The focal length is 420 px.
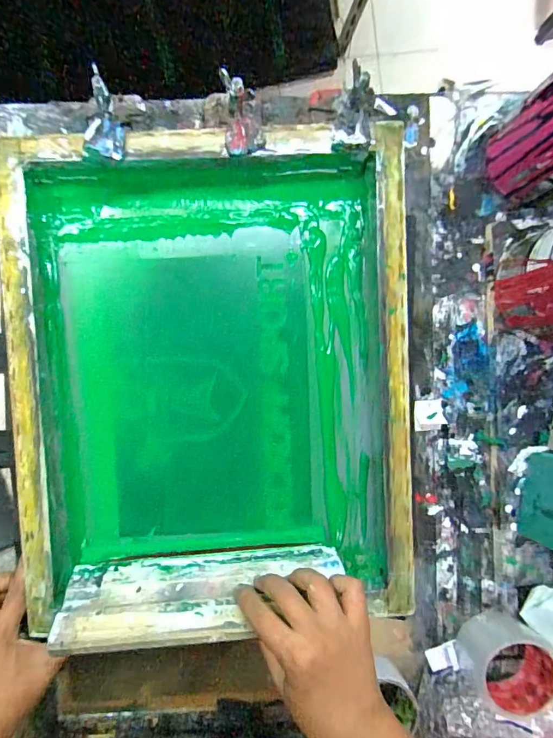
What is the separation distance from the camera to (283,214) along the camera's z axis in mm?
476

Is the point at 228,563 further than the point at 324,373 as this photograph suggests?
No

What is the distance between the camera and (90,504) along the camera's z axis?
435mm

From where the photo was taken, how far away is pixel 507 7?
1405mm

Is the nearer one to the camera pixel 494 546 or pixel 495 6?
pixel 494 546

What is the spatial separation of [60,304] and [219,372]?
187 millimetres

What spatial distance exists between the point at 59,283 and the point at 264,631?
397 mm

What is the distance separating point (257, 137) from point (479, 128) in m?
0.249

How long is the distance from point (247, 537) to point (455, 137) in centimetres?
49.1

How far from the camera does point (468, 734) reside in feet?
1.575

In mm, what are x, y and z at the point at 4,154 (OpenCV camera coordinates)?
(-263, -204, 398)

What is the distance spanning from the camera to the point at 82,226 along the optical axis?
44.8 cm

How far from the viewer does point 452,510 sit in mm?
488

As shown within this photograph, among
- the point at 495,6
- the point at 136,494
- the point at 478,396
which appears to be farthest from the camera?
the point at 495,6

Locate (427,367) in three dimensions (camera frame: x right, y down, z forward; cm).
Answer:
(16.6, 0.1, 49.4)

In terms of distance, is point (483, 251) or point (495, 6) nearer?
point (483, 251)

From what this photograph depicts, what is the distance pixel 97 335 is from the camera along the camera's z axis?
0.449m

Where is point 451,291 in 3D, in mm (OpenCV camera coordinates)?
(190, -82, 500)

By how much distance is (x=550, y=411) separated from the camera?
48.5 centimetres

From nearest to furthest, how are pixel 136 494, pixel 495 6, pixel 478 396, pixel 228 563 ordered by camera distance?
pixel 228 563
pixel 136 494
pixel 478 396
pixel 495 6

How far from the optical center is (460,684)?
0.478 m

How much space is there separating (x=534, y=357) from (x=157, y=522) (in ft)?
1.477

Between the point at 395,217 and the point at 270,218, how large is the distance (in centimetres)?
12.7
